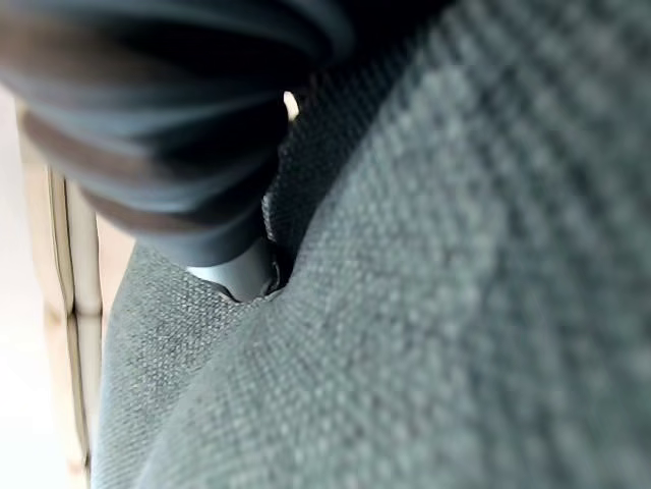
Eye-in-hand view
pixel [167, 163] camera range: 5.1 centimetres.
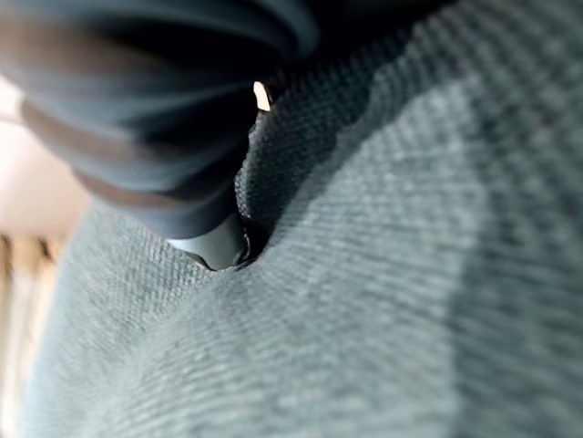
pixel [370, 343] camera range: 5.2 centimetres.
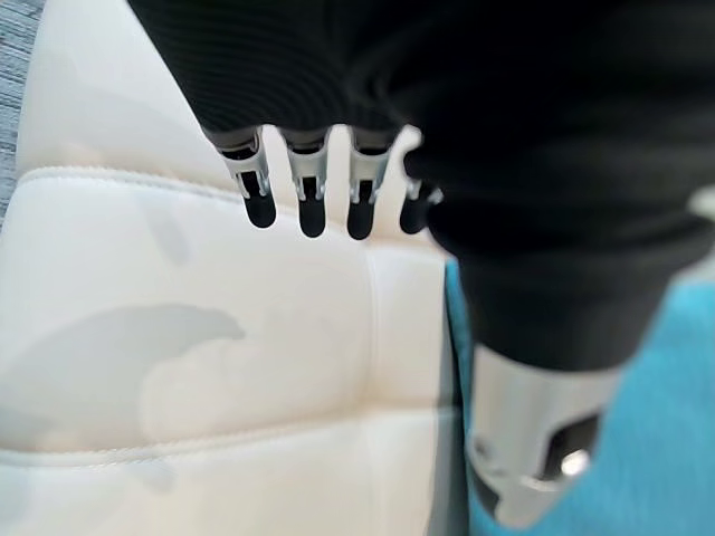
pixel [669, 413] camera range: 27.8 centimetres.
